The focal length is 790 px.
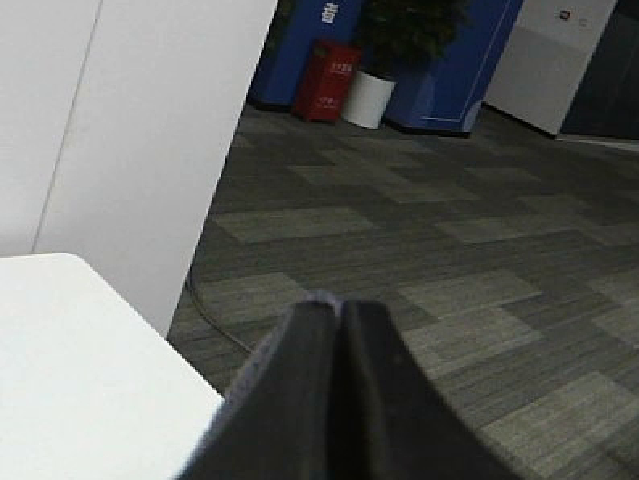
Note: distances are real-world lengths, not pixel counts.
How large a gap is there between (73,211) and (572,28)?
6428mm

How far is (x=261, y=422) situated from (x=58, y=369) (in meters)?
1.014

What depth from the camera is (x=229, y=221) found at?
3.434 m

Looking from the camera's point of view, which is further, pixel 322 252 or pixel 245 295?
pixel 322 252

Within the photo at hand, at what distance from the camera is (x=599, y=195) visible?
5978 mm

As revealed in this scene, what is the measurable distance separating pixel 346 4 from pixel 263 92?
89.9cm

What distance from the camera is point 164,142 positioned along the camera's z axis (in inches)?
55.92

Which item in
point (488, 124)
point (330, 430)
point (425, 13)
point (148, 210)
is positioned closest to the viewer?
point (330, 430)

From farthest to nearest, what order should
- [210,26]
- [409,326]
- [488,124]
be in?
[488,124]
[409,326]
[210,26]

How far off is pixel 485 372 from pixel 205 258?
1.116 meters

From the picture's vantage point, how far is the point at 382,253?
3650mm

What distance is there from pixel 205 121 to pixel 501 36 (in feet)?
18.319

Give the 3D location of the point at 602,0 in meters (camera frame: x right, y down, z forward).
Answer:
(2.456, -2.066, 6.700)

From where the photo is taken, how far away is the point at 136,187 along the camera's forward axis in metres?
1.421

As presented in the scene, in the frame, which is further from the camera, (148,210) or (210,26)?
(148,210)

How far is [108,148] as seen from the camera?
4.346 feet

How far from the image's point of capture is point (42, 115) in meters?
1.193

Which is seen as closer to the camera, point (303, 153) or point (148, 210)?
point (148, 210)

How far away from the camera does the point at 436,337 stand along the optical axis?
3081 millimetres

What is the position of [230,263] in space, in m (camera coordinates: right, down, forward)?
(-0.339, 0.087, 3.078)

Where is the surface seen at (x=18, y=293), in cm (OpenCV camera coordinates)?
(-42.7, 7.4, 115.9)

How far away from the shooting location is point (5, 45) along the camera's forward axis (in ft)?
3.567

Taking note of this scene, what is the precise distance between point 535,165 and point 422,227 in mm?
2495
